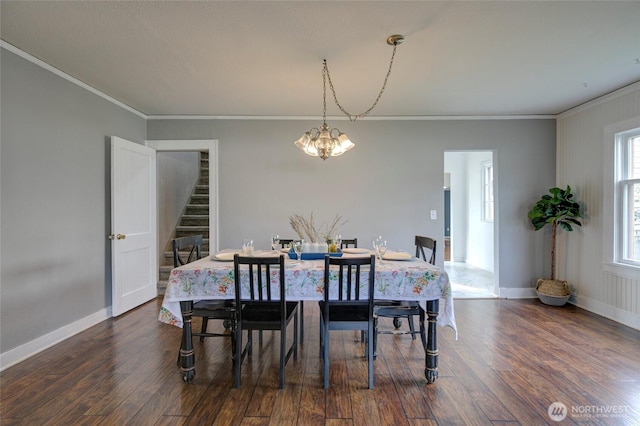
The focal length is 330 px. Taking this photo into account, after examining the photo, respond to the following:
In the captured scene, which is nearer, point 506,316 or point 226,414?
point 226,414

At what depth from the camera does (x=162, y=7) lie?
2148 millimetres

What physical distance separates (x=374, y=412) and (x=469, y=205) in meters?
6.16

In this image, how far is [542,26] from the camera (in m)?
2.38

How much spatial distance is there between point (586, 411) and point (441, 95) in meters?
3.13

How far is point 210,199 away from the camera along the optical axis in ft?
15.2

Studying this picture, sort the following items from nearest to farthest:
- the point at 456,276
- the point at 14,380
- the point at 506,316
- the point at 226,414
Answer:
the point at 226,414, the point at 14,380, the point at 506,316, the point at 456,276

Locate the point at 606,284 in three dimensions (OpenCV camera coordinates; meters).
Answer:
(3.33, 0.83, 3.82)

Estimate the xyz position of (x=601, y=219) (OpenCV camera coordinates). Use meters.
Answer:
(3.33, 0.08, 3.89)

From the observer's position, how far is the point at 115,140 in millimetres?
3688

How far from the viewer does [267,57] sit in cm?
284

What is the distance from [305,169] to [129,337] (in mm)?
2858

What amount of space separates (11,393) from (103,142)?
255 cm

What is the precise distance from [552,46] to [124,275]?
4.83 metres

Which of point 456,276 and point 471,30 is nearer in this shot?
point 471,30

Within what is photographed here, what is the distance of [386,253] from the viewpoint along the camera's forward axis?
2.96 meters

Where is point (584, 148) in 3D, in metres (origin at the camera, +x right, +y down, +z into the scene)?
(3.32, -0.81, 4.13)

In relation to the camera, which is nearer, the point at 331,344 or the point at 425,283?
the point at 425,283

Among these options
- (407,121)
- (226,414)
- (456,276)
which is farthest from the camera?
(456,276)

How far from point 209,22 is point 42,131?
190 cm

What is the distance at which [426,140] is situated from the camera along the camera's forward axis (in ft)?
15.3

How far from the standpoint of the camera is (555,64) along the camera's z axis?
118 inches

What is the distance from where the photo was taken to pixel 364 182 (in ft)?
15.3
